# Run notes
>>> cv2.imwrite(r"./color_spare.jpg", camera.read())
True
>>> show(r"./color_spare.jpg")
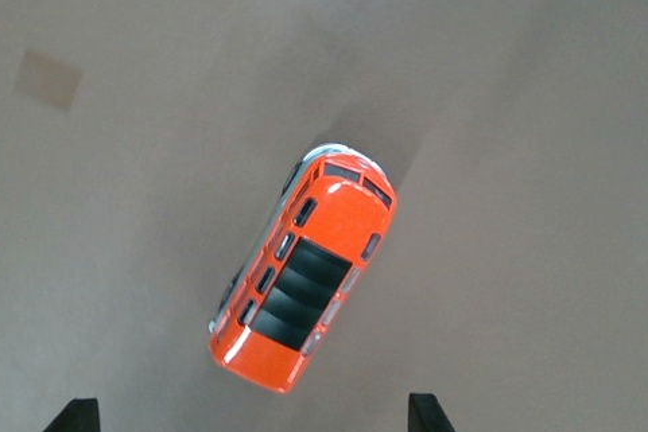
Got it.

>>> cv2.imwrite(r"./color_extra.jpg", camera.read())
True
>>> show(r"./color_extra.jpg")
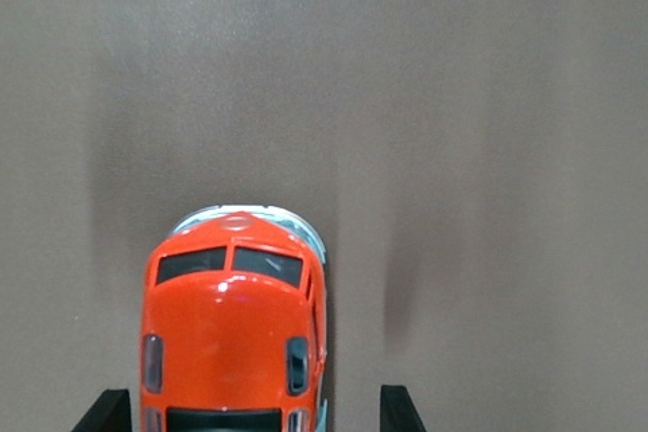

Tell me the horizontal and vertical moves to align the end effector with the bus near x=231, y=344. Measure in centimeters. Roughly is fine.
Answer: Left 0cm / up 3cm
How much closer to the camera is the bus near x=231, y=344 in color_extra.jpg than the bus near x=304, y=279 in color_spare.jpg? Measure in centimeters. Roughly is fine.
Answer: 12cm
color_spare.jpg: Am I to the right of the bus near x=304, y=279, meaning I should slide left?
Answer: No
